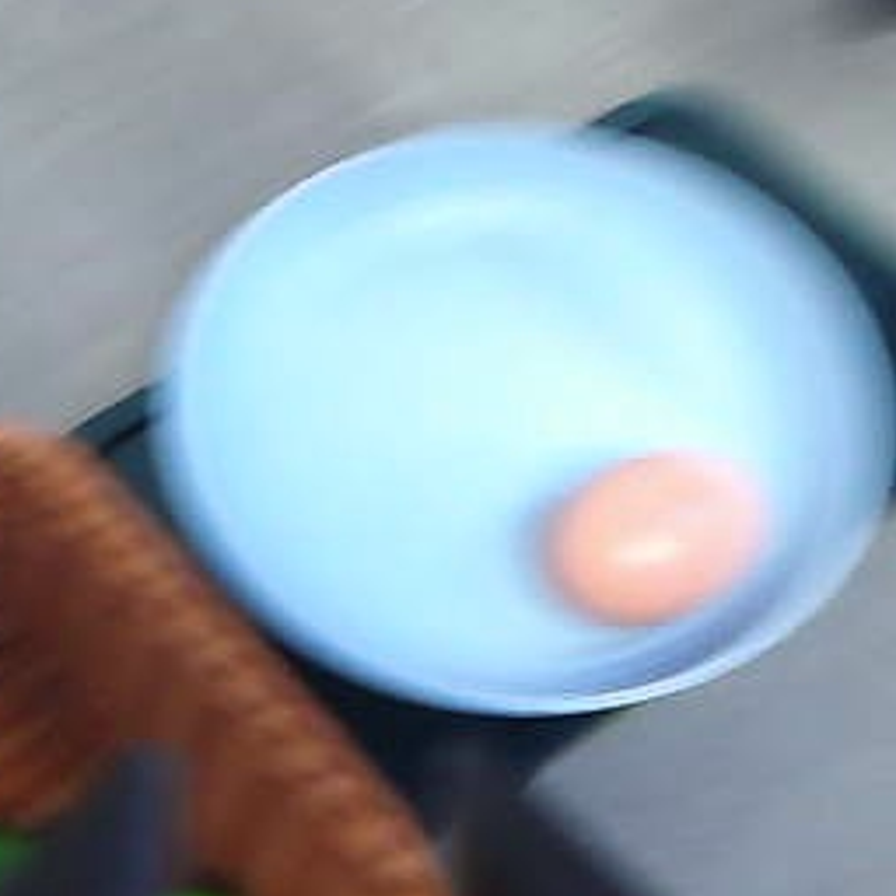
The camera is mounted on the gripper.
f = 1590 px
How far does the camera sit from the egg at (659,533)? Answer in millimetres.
The egg at (659,533) sits about 438mm away.

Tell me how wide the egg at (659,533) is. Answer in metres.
Maybe 0.064m.

